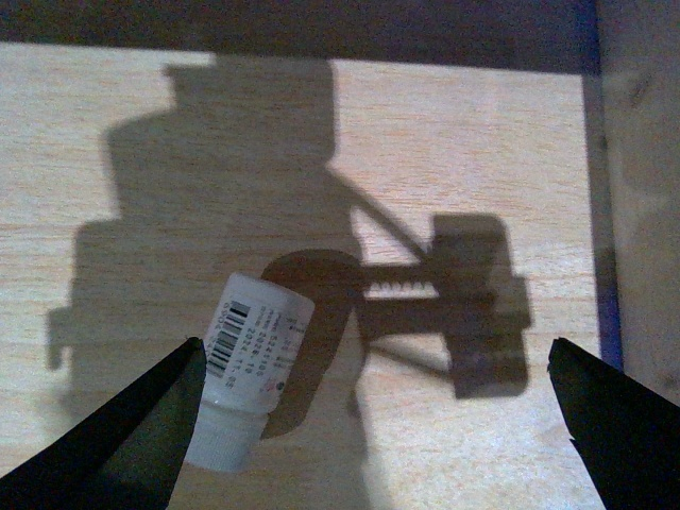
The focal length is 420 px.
Input: What's the depth to the small white plastic medicine bottle seen at (x=252, y=367)?
Output: 12.3 cm.
Input: From where this photo was taken, how far away is the point at (x=259, y=221)?
Output: 15.9 cm.
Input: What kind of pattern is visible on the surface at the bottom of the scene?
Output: Wood grain
Input: how far away is the small white plastic medicine bottle seen at (x=252, y=367) from the point at (x=220, y=57)
Output: 12.5 cm.
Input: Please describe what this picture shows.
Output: A small white labelled bottle lies on its side on a light wooden surface, between two dark gripper fingers and partly surrounded by a large shadow.
Input: For the log: distance between the point at (x=559, y=126) and the point at (x=7, y=193)?
Output: 21.7 cm.
